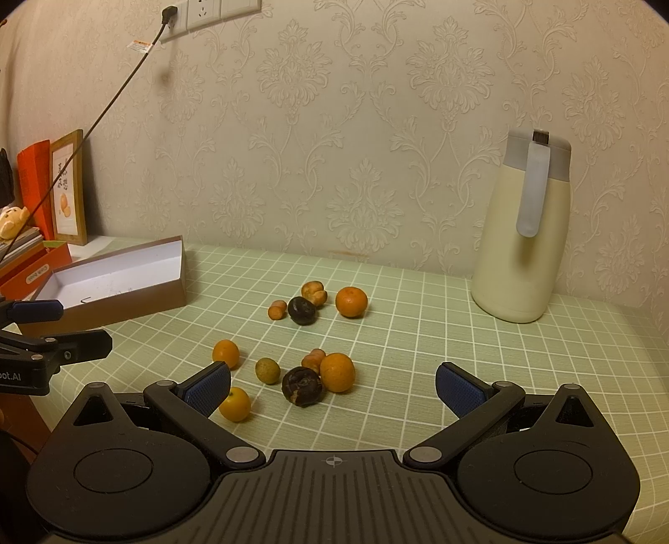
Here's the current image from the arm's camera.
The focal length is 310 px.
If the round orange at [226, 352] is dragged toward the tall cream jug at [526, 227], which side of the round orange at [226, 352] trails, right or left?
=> left
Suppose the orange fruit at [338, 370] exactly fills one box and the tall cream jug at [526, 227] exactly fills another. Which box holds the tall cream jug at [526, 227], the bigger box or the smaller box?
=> the bigger box
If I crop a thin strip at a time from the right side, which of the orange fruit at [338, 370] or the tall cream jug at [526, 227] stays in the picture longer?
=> the orange fruit
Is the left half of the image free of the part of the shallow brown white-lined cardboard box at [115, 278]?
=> no
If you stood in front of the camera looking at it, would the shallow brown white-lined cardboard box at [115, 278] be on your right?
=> yes
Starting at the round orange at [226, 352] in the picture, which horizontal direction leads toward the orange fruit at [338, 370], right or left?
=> right
